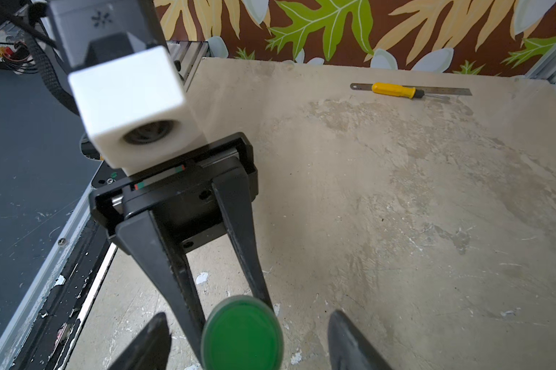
For a straight-on approach to the green lid @ (242,344), shift the end effector 2mm to the left and 7mm down.
